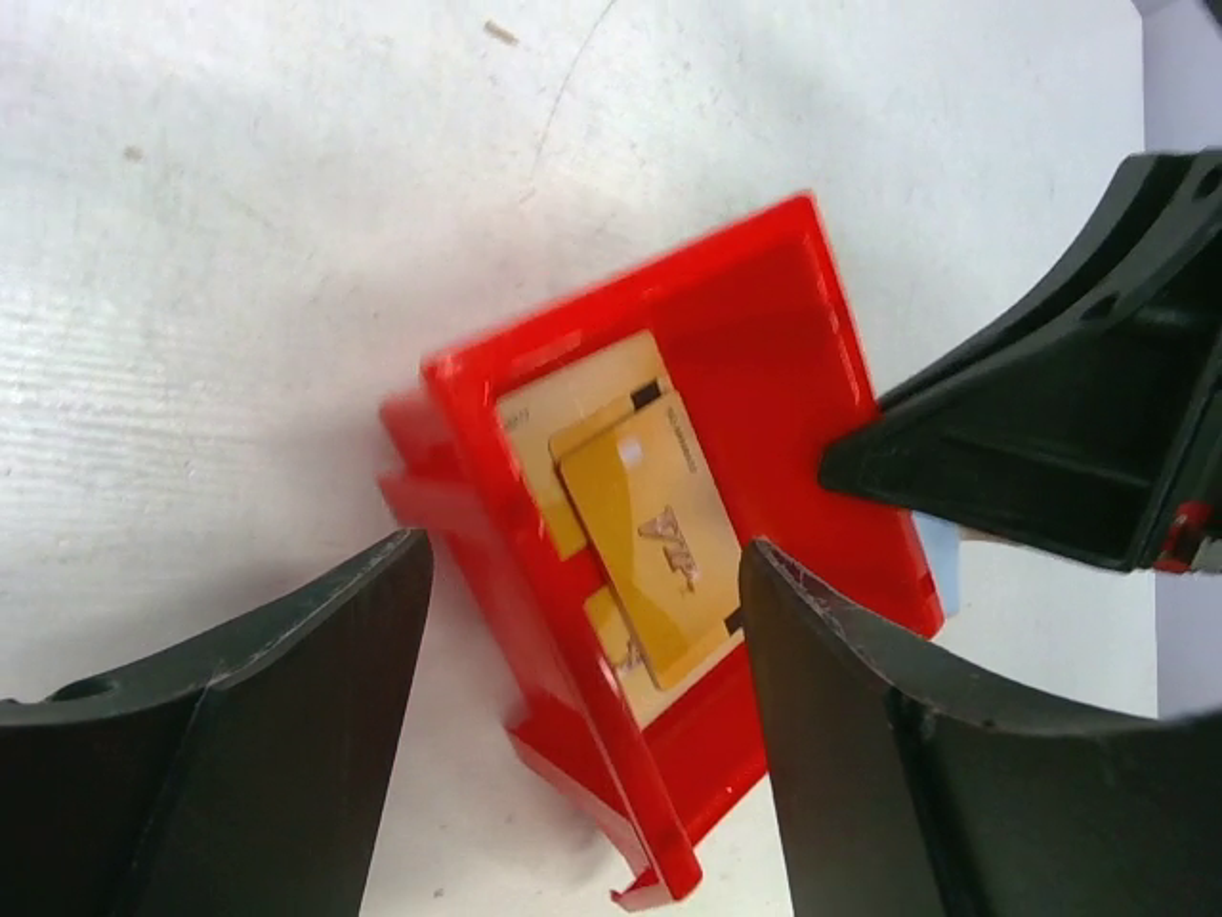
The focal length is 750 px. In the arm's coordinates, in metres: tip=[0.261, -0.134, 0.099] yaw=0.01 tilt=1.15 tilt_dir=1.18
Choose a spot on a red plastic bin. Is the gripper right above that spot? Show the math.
Red plastic bin: at (745, 310)
Spot straight below the gripper: (562, 553)
Error right in the picture ≈ 0.076 m
Error up in the picture ≈ 0.071 m
Picture right, in the arm's axes = (cos(yaw), sin(yaw)) = (cos(0.01), sin(0.01)) = (1.000, 0.010)
Picture up, in the arm's axes = (-sin(yaw), cos(yaw)) = (-0.010, 1.000)
Move = error right · picture right + error up · picture up = 0.076 · (1.000, 0.010) + 0.071 · (-0.010, 1.000) = (0.075, 0.072) m
Goal = tip + move = (0.261, -0.134) + (0.075, 0.072) = (0.336, -0.062) m
Distance to move = √(0.075² + 0.072²) = 0.104 m
Lined up (within 0.02 m)? 0.104 ≥ 0.02, so no
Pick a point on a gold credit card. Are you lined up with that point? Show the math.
Gold credit card: at (638, 478)
Spot straight below the gripper: (562, 553)
Error right in the picture ≈ 0.075 m
Error up in the picture ≈ 0.024 m
Picture right, in the arm's axes = (cos(yaw), sin(yaw)) = (cos(0.01), sin(0.01)) = (1.000, 0.010)
Picture up, in the arm's axes = (-sin(yaw), cos(yaw)) = (-0.010, 1.000)
Move = error right · picture right + error up · picture up = 0.075 · (1.000, 0.010) + 0.024 · (-0.010, 1.000) = (0.075, 0.025) m
Goal = tip + move = (0.261, -0.134) + (0.075, 0.025) = (0.336, -0.109) m
Distance to move = √(0.075² + 0.025²) = 0.079 m
Lined up (within 0.02 m)? 0.079 ≥ 0.02, so no
